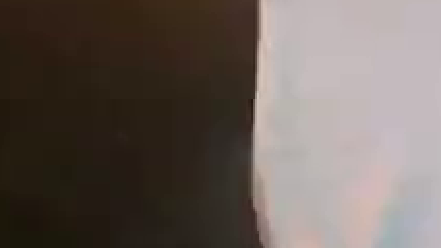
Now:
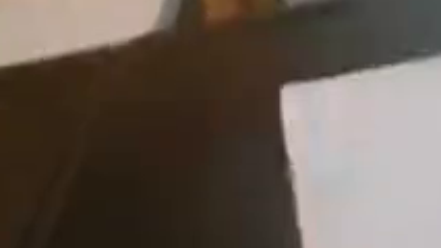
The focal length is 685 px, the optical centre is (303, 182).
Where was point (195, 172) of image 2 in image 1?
[96, 63]
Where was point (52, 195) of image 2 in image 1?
out of view
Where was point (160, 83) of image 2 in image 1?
out of view
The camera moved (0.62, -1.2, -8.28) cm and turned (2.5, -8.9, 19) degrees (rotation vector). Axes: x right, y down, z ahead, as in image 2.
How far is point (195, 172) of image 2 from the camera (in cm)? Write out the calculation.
Same point in image 1: (96, 63)
Lens distortion: small
With the camera's turn undone = (96, 63) rotated by (-2.5, 8.9, -19) degrees = (185, 150)
Disparity in y = 150 − 172 = -22 px
Pixels from centre = 150 − 182 = -32 px
Depth = (focal length × move down − pixels from centre × move ahead) ÷ disparity = (685 × (-1.2) − (-32) × (-8.28)) ÷ (-22) = (-822 − 264.96) ÷ (-22) = -1086.96 ÷ (-22) = 49.4 cm
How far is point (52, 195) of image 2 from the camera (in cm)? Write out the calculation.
Same point in image 1: out of view, so can't triangulate
Depth ≈ 50.1 cm
